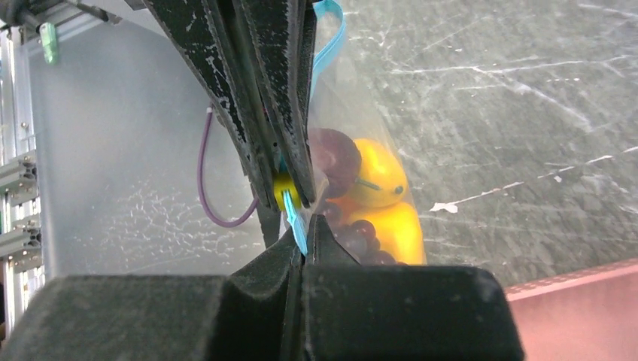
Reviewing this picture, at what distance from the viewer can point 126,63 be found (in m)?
0.57

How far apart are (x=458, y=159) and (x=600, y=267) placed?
183 mm

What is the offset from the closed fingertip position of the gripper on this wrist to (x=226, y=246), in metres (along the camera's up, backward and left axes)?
(-0.077, -0.313, 0.134)

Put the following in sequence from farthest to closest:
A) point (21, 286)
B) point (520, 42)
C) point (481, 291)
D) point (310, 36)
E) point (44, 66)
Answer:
point (44, 66) > point (21, 286) > point (520, 42) > point (310, 36) > point (481, 291)

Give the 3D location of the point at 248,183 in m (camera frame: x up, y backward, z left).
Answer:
(-0.006, -0.471, 0.110)

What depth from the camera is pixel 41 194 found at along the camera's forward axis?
563mm

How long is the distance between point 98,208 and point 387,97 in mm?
489

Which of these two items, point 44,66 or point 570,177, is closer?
point 570,177

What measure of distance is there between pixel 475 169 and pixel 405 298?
1.369 feet

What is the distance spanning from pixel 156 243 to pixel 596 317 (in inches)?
22.37

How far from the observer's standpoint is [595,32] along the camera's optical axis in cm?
40.3

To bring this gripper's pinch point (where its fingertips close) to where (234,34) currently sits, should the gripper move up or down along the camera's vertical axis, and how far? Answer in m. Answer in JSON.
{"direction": "up", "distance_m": 0.057}

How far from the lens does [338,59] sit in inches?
18.77

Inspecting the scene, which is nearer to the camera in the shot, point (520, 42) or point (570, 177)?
point (570, 177)

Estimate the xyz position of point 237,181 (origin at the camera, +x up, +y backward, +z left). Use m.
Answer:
(-0.004, -0.475, 0.127)

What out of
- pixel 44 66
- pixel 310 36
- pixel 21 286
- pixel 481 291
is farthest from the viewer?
pixel 44 66

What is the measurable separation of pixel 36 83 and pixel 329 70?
57.1cm

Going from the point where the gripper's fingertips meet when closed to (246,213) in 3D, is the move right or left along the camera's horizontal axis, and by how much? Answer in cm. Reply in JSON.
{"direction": "left", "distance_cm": 10.4}

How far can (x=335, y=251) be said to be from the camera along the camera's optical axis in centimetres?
9.6

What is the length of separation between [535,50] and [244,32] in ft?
1.51

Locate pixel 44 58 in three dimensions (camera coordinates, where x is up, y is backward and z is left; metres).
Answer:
(0.231, -0.619, 0.538)

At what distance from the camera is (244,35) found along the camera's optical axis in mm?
85

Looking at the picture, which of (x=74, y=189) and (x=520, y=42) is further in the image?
(x=74, y=189)

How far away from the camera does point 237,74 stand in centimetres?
8.9

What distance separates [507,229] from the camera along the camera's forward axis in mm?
387

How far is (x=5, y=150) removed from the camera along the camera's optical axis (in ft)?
1.97

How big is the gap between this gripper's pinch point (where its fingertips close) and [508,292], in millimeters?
283
